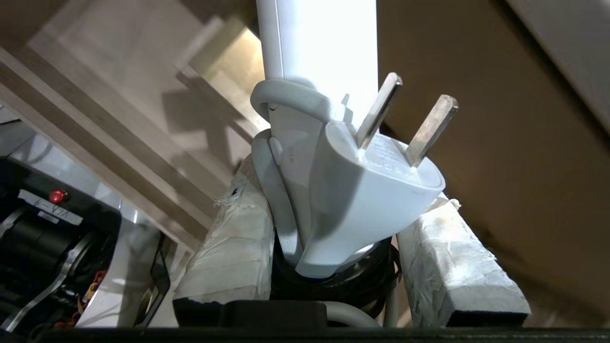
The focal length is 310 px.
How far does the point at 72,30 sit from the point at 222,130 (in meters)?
0.30

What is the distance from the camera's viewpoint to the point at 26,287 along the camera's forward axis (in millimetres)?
674

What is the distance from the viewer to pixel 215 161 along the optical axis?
60.8cm

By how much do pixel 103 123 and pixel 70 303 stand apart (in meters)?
0.47

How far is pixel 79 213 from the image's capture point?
65.0cm

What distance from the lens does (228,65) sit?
1.930 feet

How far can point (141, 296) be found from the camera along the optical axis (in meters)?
0.69

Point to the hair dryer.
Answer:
[324, 157]

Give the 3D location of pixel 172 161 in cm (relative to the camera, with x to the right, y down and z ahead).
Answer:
(-25.7, -2.2, 59.3)

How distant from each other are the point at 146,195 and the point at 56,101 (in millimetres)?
214

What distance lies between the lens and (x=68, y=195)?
641 mm

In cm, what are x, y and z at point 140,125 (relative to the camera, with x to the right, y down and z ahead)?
(-30.6, -8.8, 56.8)

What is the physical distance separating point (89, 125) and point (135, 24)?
195 mm

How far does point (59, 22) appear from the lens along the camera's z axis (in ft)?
1.72

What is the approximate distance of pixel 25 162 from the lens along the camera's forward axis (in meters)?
0.62
